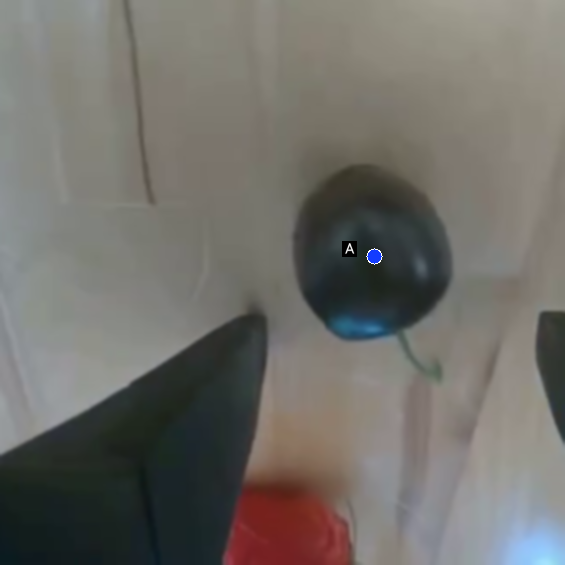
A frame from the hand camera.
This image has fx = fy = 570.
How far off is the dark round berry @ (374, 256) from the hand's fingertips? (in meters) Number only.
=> 0.029
